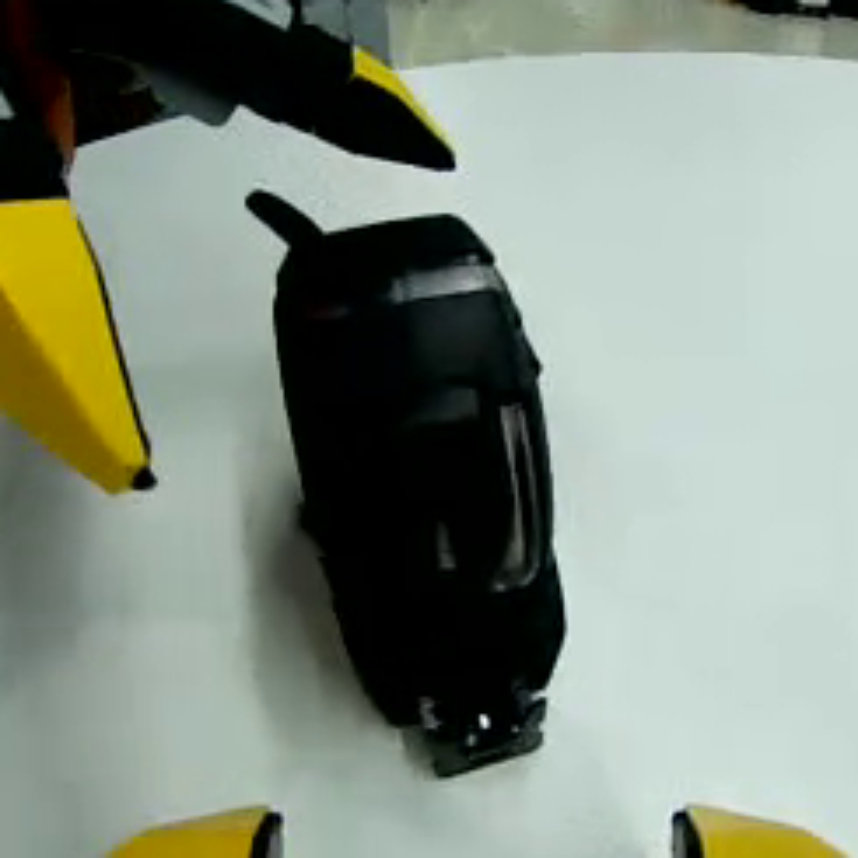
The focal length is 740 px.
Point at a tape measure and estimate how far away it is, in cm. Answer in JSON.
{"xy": [421, 478], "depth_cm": 12.6}
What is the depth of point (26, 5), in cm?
13.8
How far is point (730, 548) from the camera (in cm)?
19.0
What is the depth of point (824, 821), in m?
0.139
